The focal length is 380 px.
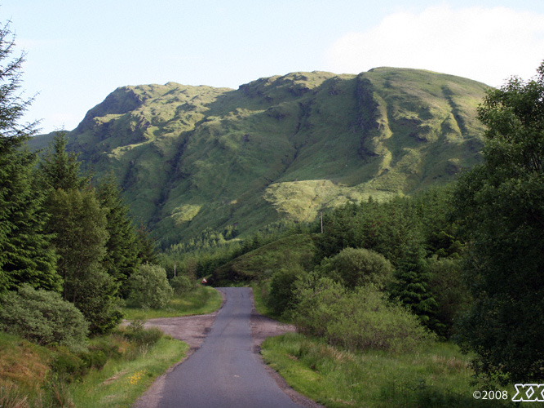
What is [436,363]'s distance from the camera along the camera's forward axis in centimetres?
1903

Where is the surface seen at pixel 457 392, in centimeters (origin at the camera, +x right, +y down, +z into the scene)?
(672, 682, 1358)

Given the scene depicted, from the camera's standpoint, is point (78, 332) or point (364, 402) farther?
point (78, 332)

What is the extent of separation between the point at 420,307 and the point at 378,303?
798 cm

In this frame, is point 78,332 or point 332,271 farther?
point 332,271

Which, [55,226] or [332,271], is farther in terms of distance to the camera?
[332,271]

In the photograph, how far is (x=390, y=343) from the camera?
22064mm

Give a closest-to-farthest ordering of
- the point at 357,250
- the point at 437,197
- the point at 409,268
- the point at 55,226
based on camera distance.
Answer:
1. the point at 55,226
2. the point at 409,268
3. the point at 357,250
4. the point at 437,197

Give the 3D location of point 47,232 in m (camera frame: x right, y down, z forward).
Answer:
(-14.54, 1.83, 25.09)

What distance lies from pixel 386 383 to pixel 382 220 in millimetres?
41020

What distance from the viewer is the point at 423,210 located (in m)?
71.5

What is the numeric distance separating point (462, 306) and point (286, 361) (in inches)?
738

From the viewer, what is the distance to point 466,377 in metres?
16.7

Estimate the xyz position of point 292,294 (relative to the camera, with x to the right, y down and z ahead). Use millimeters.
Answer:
(2496, 11004, 45980)

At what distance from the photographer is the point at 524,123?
12687mm

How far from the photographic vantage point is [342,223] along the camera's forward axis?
56844 millimetres

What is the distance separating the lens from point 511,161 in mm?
11521

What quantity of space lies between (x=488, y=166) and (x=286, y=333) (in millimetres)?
21662

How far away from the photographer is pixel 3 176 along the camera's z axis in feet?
61.2

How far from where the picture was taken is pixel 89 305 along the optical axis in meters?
26.9

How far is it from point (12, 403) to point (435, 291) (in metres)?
32.1

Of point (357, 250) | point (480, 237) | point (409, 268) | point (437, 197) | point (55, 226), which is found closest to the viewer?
point (480, 237)

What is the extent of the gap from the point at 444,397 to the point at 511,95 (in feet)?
33.5
